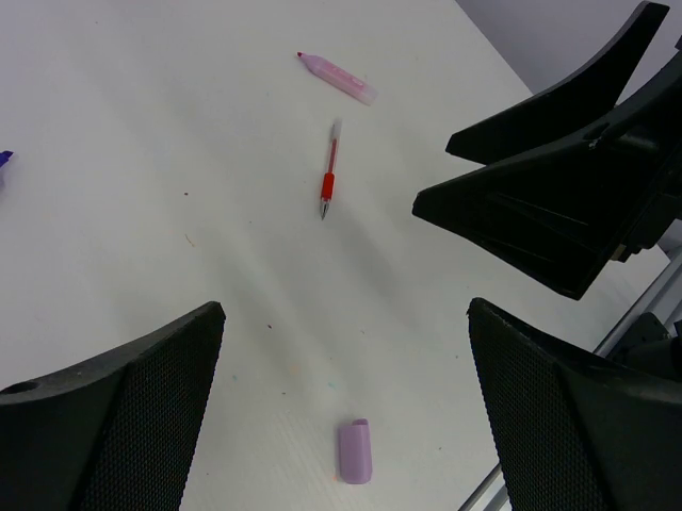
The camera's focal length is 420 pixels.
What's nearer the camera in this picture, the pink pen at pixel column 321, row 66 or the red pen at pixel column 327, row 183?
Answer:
The red pen
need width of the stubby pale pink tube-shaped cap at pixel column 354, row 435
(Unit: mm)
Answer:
~23 mm
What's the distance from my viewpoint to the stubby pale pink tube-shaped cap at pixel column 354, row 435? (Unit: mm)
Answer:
~312 mm
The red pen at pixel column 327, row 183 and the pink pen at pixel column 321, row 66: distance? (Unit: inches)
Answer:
~6.5 in
